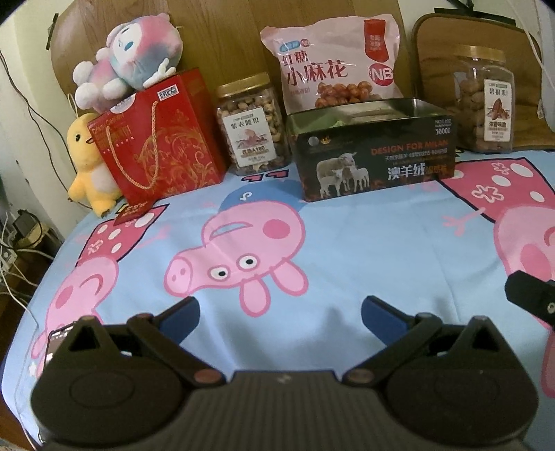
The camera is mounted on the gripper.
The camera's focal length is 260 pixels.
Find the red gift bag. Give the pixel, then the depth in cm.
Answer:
(155,138), 35 cm
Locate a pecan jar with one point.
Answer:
(486,101)
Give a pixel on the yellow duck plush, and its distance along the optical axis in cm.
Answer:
(86,162), 38 cm
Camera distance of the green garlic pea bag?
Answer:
Not in the image
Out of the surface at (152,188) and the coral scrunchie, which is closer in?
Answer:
No coral scrunchie visible
